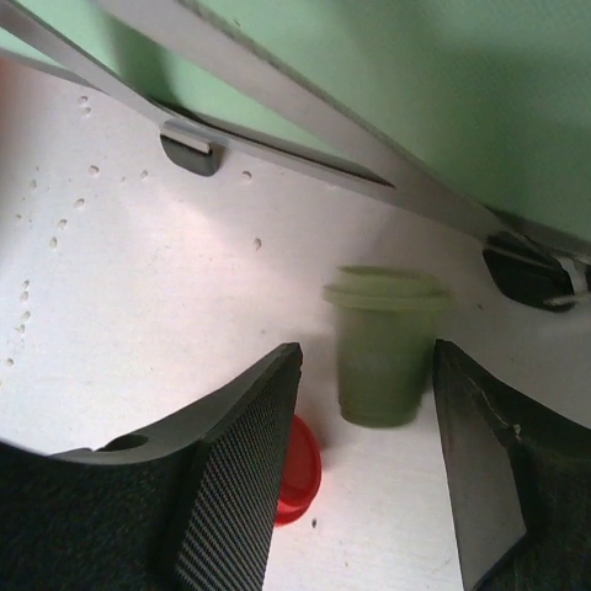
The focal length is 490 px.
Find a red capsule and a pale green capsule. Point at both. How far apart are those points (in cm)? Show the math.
Red capsule: pixel (299, 473), depth ≈ 14.6 cm
Pale green capsule: pixel (382, 351), depth ≈ 13.1 cm
Difference in the image plane ≈ 4.6 cm
Depth difference = 14.6 − 13.1 = 1.5 cm
Total distance = √(difference in the image plane² + depth difference²) = √(4.6² + 1.5²) = 4.8 cm
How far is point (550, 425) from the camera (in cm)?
8.2
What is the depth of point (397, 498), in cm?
15.1
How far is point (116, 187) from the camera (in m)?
0.19
